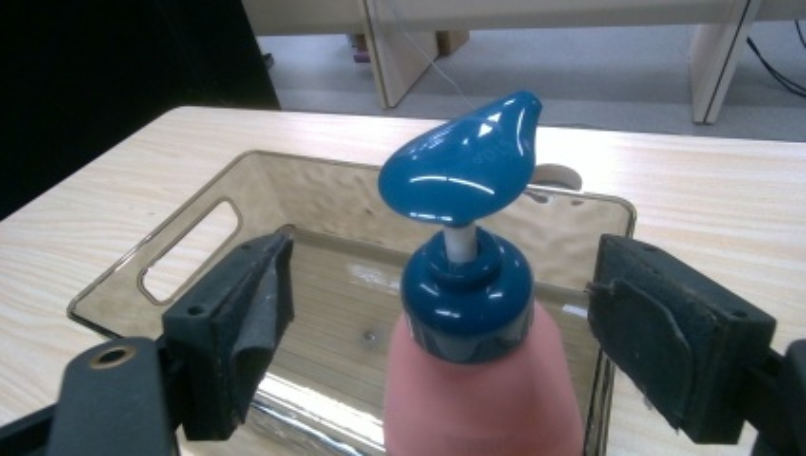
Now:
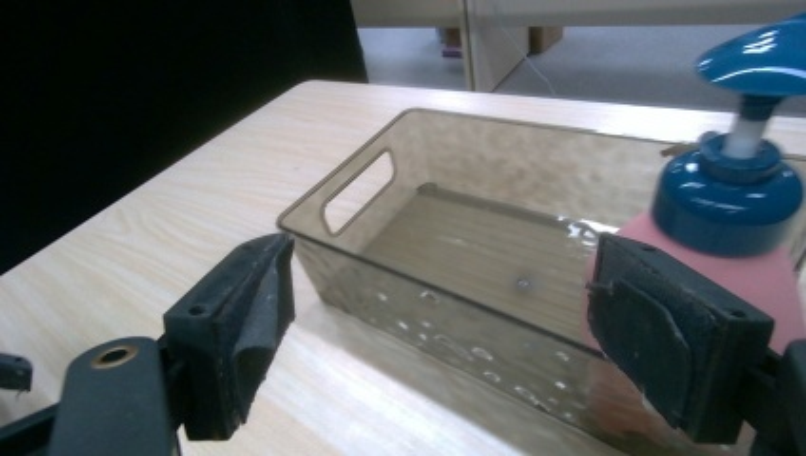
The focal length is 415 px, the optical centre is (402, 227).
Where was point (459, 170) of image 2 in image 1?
[312, 210]
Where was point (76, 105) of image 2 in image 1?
out of view
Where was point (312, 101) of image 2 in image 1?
[179, 131]
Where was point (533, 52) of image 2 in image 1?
[442, 54]
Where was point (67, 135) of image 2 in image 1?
out of view
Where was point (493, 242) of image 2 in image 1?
[346, 289]
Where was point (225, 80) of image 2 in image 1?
[102, 103]
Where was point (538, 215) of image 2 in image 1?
[393, 254]
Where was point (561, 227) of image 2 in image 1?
hidden
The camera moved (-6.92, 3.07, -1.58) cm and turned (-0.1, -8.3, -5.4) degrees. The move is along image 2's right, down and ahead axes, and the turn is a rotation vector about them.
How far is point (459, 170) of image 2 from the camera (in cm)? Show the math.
In image 1: (312, 210)
Lens distortion: small
Without the rotation = (312, 210) rotated by (0.1, 8.3, 5.4) degrees = (375, 204)
Shift in x = 375 − 459 = -84 px
Pixels from centre = 375 − 402 = -27 px
Depth = (focal length × move right − pixels from centre × move ahead) / shift = (415 × (-6.92) − (-27) × (-1.58)) / (-84) = (-2871.8 − 42.66) / (-84) = -2914.46 / (-84) = 34.7 cm
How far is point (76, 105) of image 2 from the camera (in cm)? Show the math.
In image 1: out of view, so can't triangulate
Estimated depth ≈ 78.8 cm
